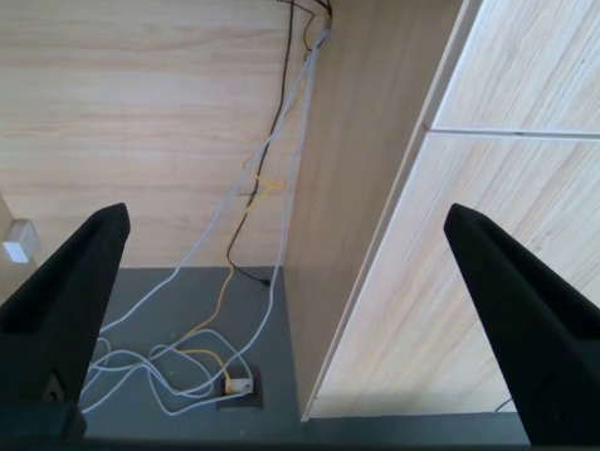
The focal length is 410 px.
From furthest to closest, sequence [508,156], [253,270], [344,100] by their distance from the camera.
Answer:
[253,270], [344,100], [508,156]

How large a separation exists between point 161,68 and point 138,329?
67.0cm

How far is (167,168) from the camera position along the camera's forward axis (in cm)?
100.6

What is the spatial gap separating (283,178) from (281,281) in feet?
1.121

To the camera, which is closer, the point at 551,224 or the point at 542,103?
the point at 542,103

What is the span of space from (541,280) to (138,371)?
110.5 cm

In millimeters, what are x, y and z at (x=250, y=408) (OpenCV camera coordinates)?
(-120, 446, 1021)

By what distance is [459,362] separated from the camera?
786mm

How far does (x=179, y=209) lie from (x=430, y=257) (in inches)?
28.88

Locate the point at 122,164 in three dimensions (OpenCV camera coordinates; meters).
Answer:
(-0.423, -0.145, 0.985)

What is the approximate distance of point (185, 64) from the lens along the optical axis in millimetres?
843

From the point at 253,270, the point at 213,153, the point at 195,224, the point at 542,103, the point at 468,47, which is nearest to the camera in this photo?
the point at 468,47

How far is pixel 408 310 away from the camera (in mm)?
644

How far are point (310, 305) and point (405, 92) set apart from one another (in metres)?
0.546

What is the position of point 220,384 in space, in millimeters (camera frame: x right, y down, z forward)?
(-198, 398, 1043)

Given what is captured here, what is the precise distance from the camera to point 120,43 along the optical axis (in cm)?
79.8

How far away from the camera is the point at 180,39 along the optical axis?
80.9 cm

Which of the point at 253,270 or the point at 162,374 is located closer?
the point at 162,374

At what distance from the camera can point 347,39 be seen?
2.235 feet

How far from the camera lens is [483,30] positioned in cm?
35.3

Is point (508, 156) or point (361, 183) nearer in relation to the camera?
point (508, 156)

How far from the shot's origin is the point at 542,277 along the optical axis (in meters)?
0.102

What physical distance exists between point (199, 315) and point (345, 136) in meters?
0.703
